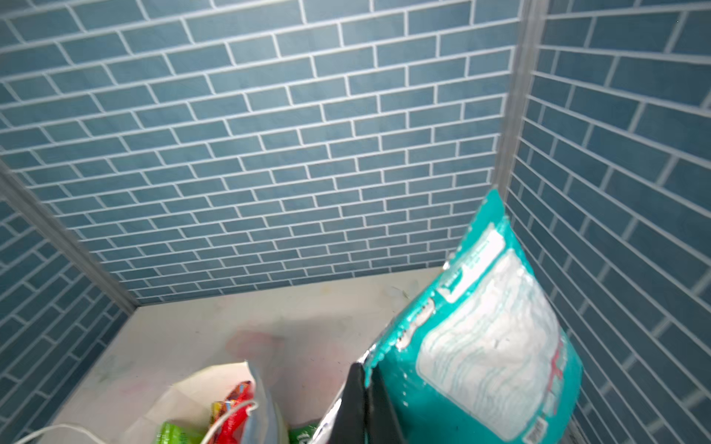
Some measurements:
> Quick check: how far is the teal packet at column 493, row 337 from the spot at pixel column 246, row 338 in cm? Round it. Digits only.
75
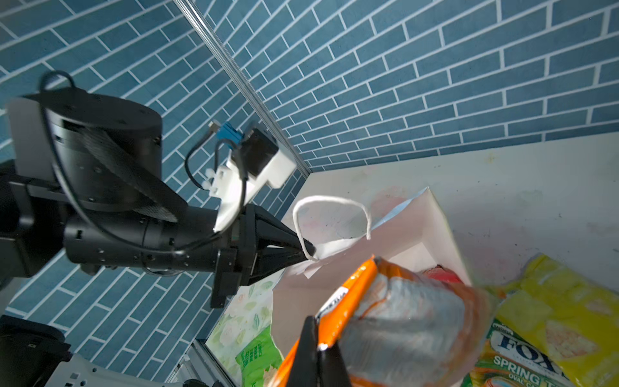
> Quick check: how far is the spot at pixel column 162, row 100 from the spot at pixel column 110, row 346 in cm? Round it. Digits only.
64
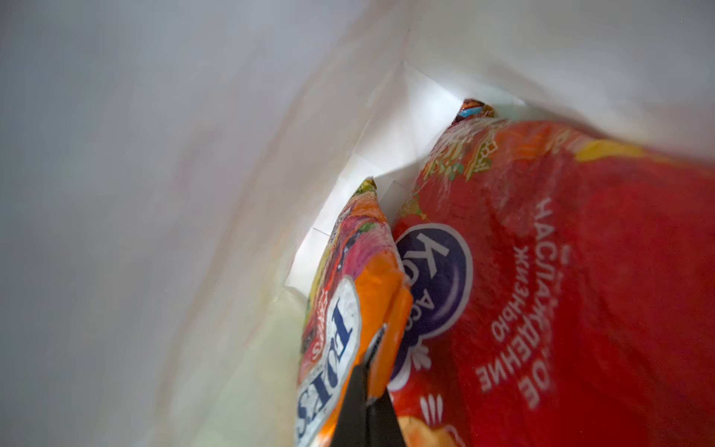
> Quick check: how far is the spot at pixel column 333, row 338 from the spot at pixel column 345, row 232 in cm? Round it. Digits only.
6
